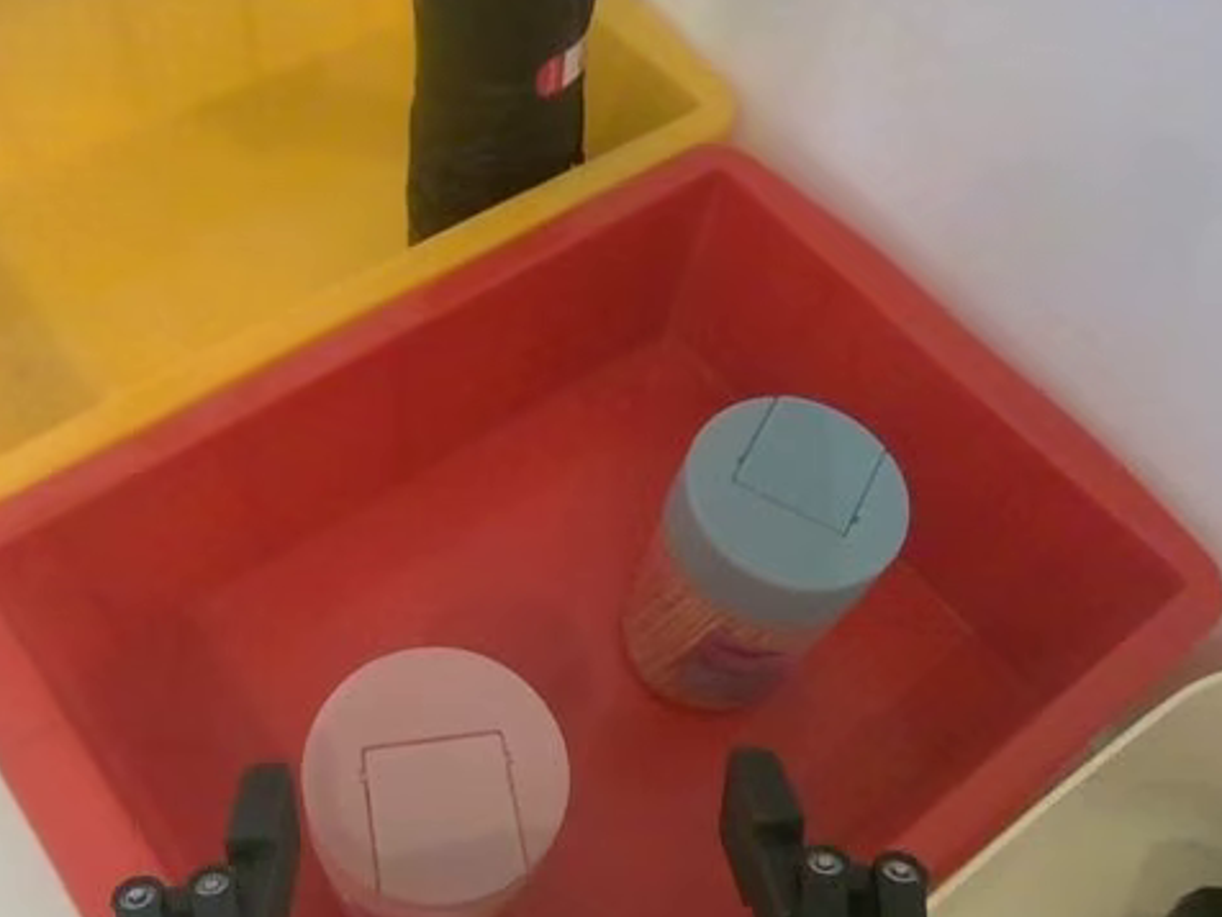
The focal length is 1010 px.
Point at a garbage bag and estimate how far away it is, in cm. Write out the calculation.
Pixel: (504, 88)
Edges: (410, 111), (584, 116)
Size in pixels = √((584 − 410)² + (116 − 111)²) = 174 px
Actual size ≈ 4.7 cm
Distance = focal length × actual size / size in pixels = 1010 × 4.7 / 174 = 27.3 cm
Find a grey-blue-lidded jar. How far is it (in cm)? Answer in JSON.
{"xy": [786, 532], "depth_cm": 20.9}
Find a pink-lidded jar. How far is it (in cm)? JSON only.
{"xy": [435, 800], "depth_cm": 18.0}
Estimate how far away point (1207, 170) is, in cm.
21.3
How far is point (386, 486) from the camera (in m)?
0.296
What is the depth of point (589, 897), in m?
0.255
